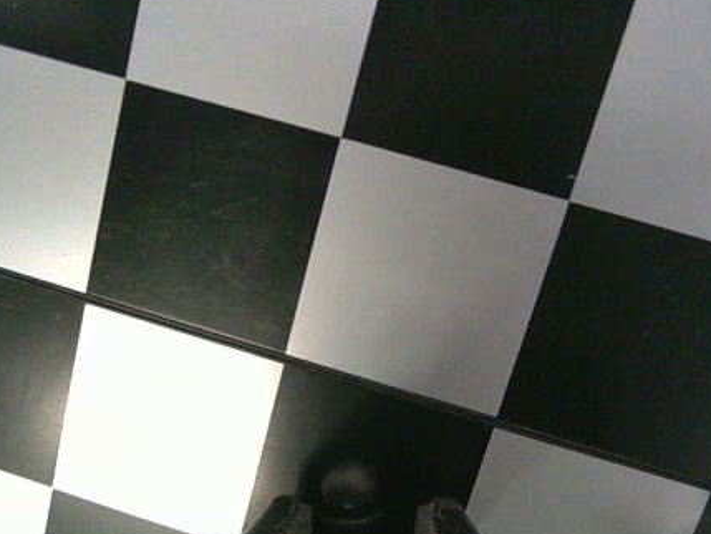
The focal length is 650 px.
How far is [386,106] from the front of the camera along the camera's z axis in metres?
0.088

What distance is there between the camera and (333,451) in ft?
0.312

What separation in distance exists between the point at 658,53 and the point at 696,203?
20mm

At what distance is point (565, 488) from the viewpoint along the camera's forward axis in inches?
3.59

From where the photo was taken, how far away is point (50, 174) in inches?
3.76

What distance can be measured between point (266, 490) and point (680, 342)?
0.208 feet

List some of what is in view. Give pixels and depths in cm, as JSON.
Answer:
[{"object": "board", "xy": [428, 299], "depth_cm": 9.0}]

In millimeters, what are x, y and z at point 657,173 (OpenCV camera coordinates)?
(39, -12, 84)

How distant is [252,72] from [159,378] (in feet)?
0.153

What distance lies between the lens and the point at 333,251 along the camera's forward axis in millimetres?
91

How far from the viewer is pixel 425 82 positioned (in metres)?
0.087

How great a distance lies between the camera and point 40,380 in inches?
3.93

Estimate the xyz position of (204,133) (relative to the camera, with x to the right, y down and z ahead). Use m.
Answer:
(-0.021, -0.018, 0.092)

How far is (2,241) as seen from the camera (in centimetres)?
9.8
